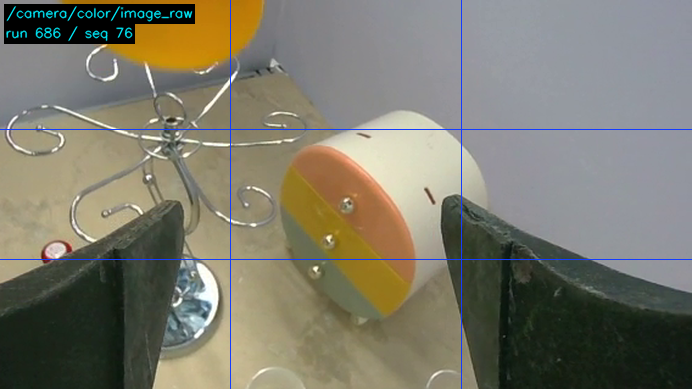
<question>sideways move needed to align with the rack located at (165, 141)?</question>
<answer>My estimate is 12.9 cm to the left.</answer>
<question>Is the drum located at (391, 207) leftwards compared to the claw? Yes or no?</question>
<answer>no</answer>
